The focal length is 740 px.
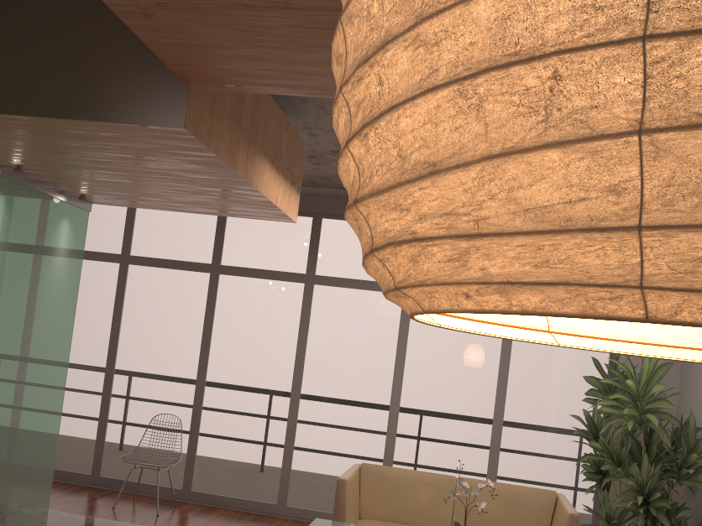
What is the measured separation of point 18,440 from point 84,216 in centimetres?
169

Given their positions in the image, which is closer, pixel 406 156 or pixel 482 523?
pixel 406 156

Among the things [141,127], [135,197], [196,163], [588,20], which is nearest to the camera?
[588,20]

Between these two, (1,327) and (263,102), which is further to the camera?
(1,327)

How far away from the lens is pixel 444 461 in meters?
7.16

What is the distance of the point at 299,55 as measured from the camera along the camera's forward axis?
2775mm

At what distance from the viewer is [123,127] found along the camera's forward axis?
11.1ft

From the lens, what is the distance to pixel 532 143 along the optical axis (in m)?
0.24

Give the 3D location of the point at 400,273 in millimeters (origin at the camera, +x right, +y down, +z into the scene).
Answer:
(22, 5, 327)

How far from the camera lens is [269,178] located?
459 centimetres

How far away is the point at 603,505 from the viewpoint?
5.99 meters

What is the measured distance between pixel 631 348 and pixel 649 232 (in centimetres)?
32

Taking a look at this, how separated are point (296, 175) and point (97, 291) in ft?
12.1

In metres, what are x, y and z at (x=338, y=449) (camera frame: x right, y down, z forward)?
(-0.12, 1.87, 7.33)

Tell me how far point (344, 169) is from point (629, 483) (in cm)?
553

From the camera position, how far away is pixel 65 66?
339 cm

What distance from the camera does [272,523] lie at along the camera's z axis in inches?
276

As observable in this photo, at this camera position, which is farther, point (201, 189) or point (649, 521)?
point (649, 521)

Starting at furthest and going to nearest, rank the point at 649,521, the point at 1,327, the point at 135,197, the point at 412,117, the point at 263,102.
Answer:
the point at 649,521
the point at 135,197
the point at 1,327
the point at 263,102
the point at 412,117

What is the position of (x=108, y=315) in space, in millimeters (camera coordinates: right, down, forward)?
(-2594, 559, 7911)

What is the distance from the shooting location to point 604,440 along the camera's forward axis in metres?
5.65

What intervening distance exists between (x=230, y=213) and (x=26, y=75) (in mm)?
2040

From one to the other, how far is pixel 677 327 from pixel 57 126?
344 centimetres
